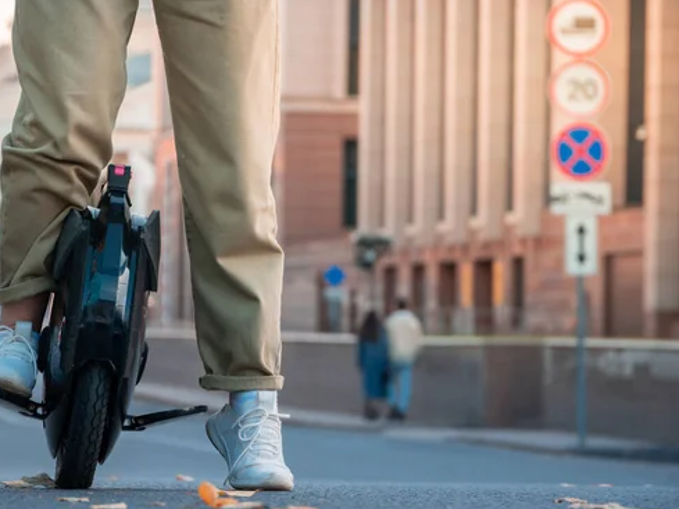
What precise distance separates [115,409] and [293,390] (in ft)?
126

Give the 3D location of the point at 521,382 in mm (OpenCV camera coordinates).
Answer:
(2016, 1416, 34092)

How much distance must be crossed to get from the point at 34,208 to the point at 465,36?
65.3 m

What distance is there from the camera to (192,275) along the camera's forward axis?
670 centimetres

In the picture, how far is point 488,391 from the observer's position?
115 ft

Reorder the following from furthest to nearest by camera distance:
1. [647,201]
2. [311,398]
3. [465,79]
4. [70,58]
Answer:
[465,79] > [647,201] > [311,398] > [70,58]

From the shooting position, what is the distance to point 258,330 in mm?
6773

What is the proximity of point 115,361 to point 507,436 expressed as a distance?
25.5 meters

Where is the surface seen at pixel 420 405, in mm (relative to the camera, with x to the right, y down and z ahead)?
(996, 1871, 38030)

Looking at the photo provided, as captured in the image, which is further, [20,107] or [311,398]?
[311,398]

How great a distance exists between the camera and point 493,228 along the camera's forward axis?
224 feet

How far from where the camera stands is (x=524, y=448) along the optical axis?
1178 inches

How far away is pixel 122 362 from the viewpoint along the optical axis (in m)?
6.74

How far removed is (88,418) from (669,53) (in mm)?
45347

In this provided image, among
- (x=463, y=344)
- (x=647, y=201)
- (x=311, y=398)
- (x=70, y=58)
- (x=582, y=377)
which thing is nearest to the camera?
(x=70, y=58)

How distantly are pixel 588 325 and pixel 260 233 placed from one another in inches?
1626

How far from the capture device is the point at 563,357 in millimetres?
31983

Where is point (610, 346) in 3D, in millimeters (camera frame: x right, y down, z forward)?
(2653, 898, 30153)

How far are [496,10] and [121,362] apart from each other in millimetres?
61503

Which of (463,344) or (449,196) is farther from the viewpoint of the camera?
(449,196)

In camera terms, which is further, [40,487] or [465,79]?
[465,79]

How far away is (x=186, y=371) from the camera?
53897 millimetres

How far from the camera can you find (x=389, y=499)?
5919mm
